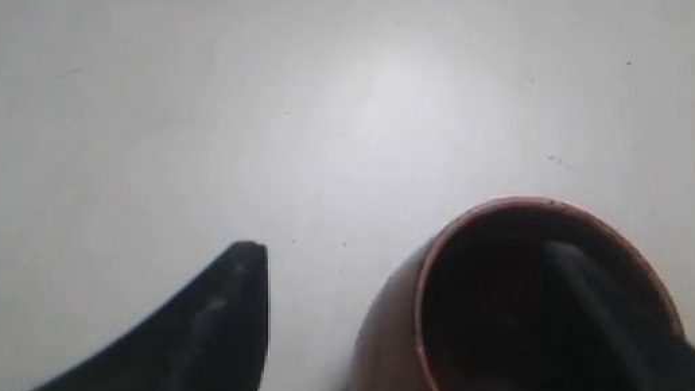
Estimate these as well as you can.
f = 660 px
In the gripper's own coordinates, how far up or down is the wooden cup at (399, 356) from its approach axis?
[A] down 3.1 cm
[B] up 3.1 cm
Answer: A
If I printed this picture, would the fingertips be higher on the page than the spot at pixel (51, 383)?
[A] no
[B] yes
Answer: B
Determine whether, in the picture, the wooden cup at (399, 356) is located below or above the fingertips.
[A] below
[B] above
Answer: A
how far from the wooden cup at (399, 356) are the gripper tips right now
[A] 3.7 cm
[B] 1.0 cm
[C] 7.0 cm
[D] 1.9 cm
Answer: A
